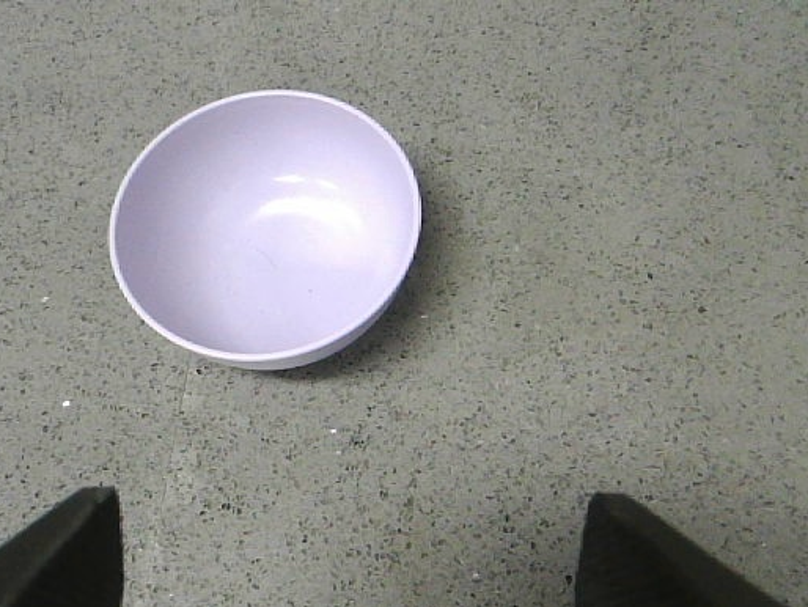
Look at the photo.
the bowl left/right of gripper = left
